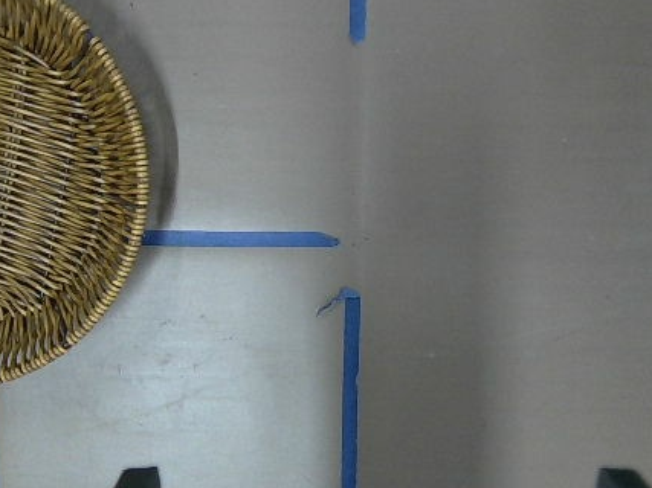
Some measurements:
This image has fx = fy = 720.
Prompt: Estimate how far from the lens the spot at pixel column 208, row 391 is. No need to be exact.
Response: 0.45 m.

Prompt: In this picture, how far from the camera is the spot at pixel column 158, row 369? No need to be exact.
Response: 0.45 m.

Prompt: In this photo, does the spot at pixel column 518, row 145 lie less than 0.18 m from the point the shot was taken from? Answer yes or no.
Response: No.

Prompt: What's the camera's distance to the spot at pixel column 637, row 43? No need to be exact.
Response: 0.42 m.

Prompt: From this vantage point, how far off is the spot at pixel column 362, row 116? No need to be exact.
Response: 0.43 m.

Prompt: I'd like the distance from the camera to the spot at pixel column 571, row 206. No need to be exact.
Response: 0.44 m.

